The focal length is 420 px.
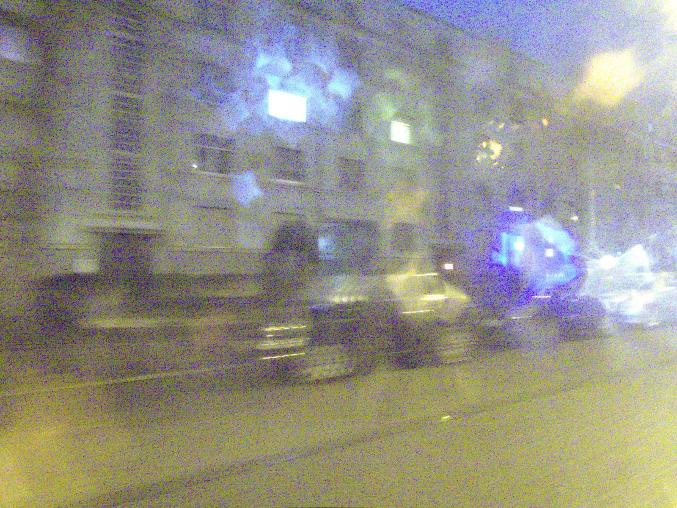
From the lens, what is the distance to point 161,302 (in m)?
10.3

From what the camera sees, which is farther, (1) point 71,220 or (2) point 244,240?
(2) point 244,240

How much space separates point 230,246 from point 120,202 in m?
4.61

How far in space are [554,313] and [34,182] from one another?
33.9ft

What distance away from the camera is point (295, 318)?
213 inches

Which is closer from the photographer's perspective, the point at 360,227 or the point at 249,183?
the point at 249,183

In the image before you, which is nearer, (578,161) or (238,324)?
(238,324)

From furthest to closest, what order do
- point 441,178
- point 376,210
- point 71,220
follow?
point 441,178 > point 376,210 > point 71,220

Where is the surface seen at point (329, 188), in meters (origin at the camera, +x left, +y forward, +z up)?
(0.47, 20.96, 3.16)

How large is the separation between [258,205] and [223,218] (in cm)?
176

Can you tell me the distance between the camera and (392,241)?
2339 cm

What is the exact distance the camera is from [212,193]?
701 inches

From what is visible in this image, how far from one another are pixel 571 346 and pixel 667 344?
6.19ft

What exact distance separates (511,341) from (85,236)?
14.9m

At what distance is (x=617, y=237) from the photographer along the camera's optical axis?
3687cm

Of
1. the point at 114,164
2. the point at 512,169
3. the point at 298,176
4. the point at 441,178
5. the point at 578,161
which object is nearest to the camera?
the point at 114,164

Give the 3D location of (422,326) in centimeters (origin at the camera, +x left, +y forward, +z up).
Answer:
(-124, 622, -103)

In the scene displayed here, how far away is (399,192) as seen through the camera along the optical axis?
2366 cm

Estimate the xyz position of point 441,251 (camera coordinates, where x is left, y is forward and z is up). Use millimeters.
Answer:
(-6403, 26142, 151)

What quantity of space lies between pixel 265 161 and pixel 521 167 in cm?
1948

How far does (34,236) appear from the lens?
7.84 meters

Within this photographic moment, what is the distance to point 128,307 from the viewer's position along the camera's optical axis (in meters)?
9.65

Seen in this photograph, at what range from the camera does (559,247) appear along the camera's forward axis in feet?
105
